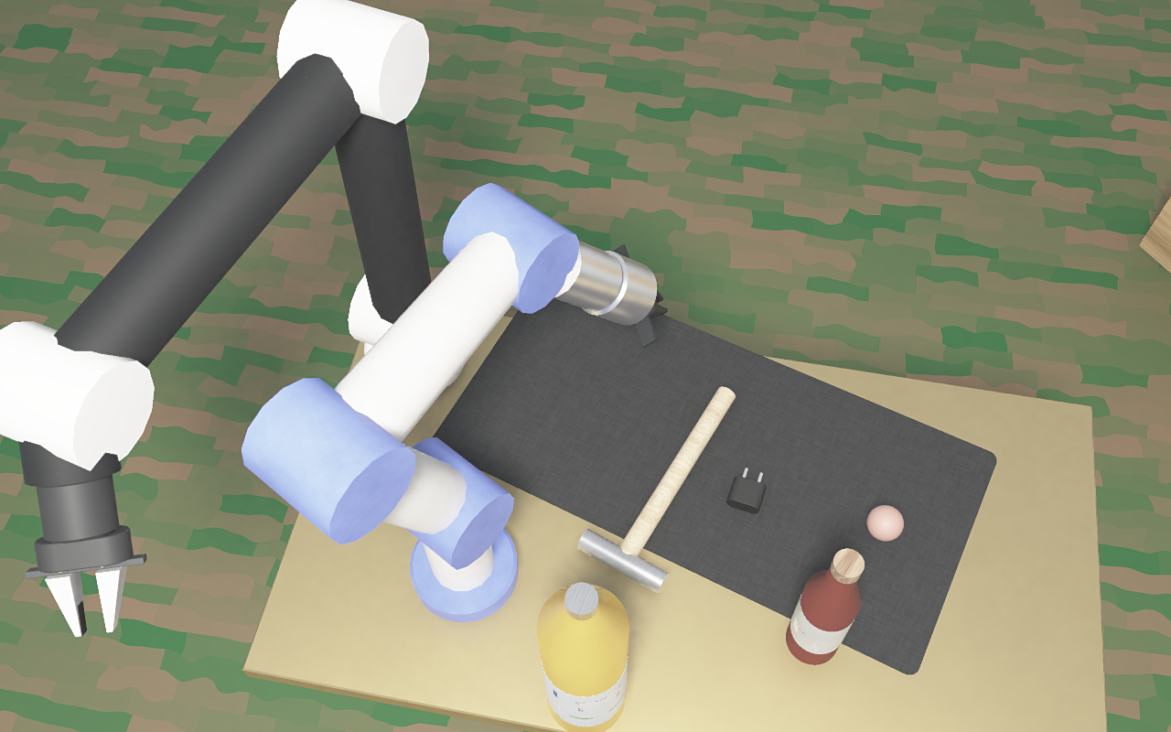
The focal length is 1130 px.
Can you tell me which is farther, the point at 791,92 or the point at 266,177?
the point at 791,92

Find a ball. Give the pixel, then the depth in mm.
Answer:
(885, 522), 1324 mm

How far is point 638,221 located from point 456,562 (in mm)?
1589

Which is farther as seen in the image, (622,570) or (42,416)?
(622,570)

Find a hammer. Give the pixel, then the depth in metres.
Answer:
[658,504], 1.357 metres

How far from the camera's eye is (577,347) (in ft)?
4.946

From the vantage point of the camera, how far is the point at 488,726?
79.38 inches

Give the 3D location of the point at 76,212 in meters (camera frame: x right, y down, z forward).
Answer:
(-1.202, -0.362, 2.659)

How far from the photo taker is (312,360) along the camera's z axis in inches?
95.75

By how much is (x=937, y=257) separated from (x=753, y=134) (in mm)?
544

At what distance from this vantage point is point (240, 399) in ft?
7.817

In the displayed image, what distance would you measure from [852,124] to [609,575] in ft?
5.823

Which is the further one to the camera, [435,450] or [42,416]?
[435,450]

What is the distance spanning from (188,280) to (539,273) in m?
0.333

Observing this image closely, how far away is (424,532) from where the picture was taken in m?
1.117

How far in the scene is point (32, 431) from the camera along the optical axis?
0.919 metres

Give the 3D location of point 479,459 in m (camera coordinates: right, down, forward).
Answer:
(-0.133, 0.118, 1.421)

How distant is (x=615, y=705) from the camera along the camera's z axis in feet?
3.877

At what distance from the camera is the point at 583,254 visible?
1.203 m
